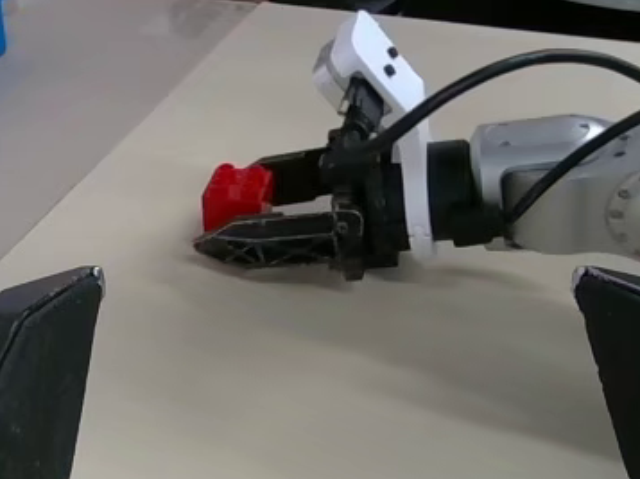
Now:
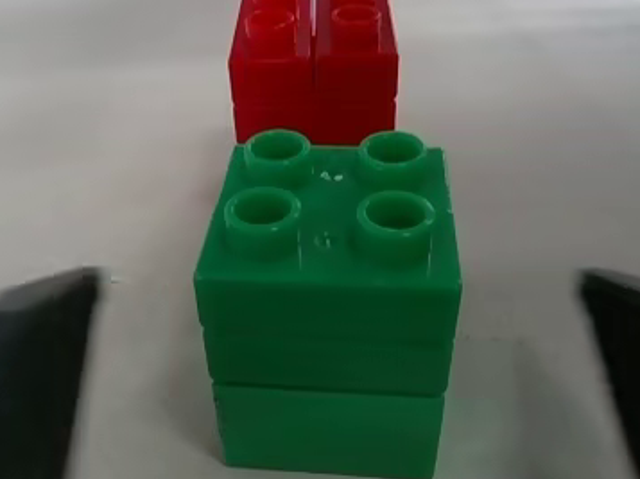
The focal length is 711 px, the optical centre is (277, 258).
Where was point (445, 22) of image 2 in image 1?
hidden
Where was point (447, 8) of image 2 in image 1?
hidden
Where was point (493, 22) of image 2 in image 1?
out of view
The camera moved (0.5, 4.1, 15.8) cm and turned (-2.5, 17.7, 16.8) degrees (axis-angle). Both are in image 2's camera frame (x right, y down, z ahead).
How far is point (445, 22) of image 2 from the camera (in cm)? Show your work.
Match in image 1: hidden, so can't triangulate
Estimated depth ≈ 22.5 cm
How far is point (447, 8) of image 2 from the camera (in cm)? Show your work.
Match in image 1: hidden, so can't triangulate
Estimated depth ≈ 23.4 cm
